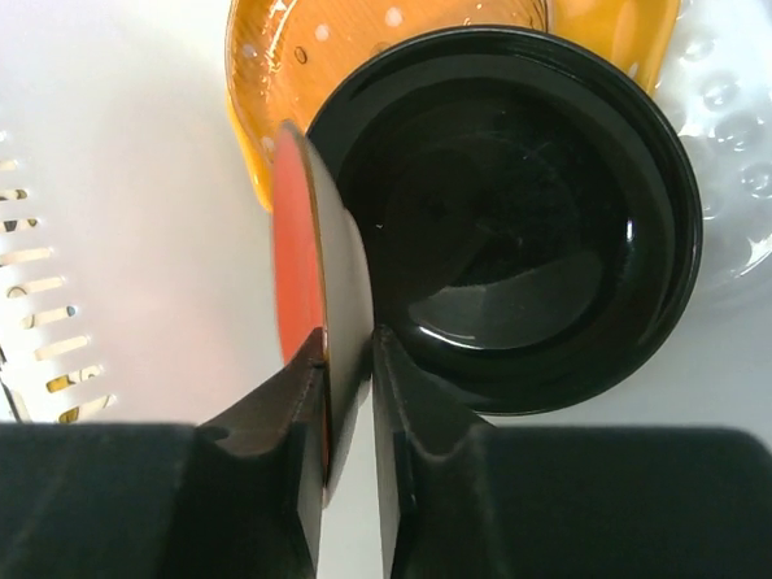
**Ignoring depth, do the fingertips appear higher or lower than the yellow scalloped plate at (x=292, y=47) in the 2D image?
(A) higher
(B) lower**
B

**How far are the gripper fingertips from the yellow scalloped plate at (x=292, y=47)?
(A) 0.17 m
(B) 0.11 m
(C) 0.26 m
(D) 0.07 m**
A

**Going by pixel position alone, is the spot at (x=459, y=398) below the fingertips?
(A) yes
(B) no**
A

